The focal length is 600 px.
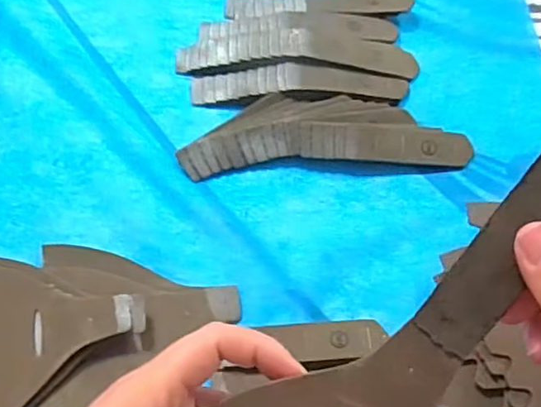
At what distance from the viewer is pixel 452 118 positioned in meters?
0.481

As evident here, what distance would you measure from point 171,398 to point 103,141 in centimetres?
27.3

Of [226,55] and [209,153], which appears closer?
[209,153]

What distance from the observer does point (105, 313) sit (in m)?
0.374

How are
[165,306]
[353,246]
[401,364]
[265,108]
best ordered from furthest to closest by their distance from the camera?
[265,108], [353,246], [165,306], [401,364]

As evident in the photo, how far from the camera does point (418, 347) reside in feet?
0.748

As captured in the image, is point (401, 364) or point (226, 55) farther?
point (226, 55)

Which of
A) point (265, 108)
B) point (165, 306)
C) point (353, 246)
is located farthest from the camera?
point (265, 108)

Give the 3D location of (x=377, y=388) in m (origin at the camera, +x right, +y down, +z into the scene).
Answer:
(0.043, 0.074, 0.231)

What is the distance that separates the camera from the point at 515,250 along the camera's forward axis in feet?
0.710

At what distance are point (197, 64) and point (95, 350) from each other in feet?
0.810

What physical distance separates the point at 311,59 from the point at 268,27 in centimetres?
4.9

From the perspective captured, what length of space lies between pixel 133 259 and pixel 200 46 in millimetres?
192

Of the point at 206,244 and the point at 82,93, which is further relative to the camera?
the point at 82,93

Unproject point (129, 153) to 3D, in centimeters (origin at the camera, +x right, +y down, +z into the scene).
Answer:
(-10.4, -3.5, 45.7)

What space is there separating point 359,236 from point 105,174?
190mm

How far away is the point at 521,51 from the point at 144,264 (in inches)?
14.04

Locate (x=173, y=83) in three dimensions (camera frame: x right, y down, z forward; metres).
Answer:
(-0.077, -0.092, 0.496)

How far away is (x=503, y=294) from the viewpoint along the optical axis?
0.220 meters

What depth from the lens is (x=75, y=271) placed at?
1.315 feet

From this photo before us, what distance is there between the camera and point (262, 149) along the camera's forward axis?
1.483ft

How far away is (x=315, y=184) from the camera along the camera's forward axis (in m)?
0.450

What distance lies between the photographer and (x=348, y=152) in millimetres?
449
